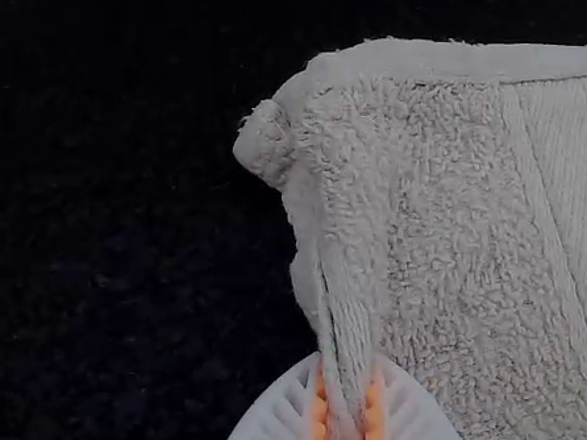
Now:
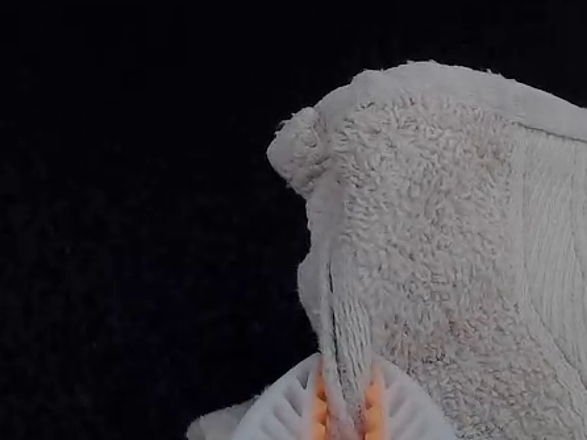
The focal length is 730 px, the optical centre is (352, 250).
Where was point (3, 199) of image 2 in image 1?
out of view
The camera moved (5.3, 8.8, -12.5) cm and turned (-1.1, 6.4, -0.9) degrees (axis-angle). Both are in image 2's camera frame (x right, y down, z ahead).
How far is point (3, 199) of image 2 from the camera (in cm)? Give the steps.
In image 1: out of view, so can't triangulate
Depth by eye: about 20.0 cm
